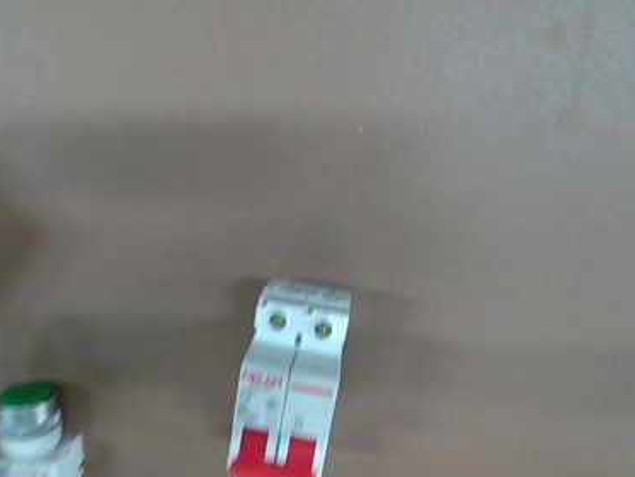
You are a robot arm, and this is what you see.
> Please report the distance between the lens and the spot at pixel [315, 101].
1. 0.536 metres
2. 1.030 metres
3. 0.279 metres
3. 0.279 metres
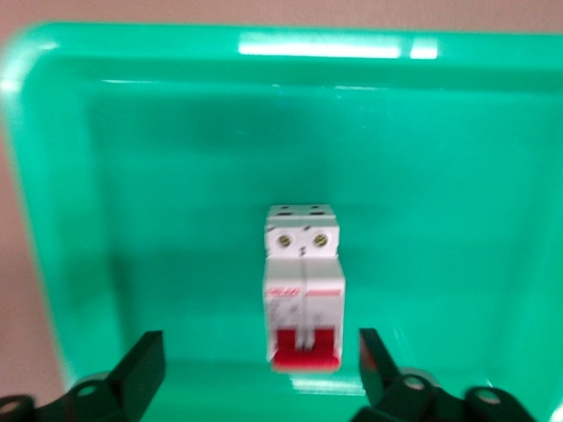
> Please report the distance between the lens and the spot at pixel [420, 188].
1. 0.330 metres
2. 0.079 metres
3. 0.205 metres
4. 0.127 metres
3. 0.205 metres
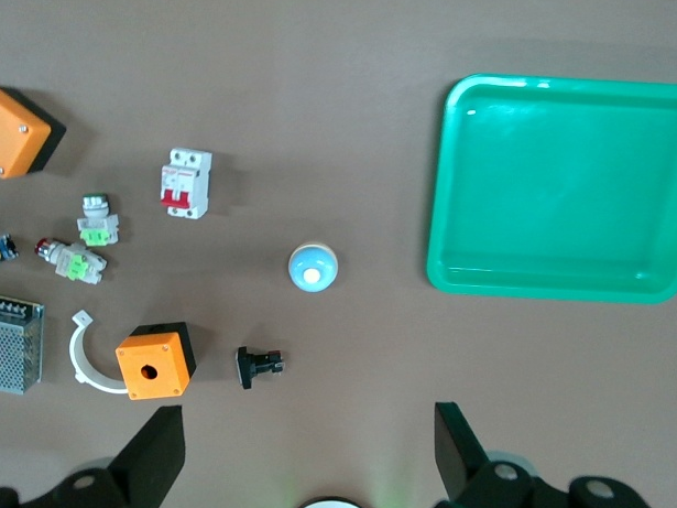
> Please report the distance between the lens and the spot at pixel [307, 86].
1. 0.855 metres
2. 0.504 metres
2. 0.504 metres
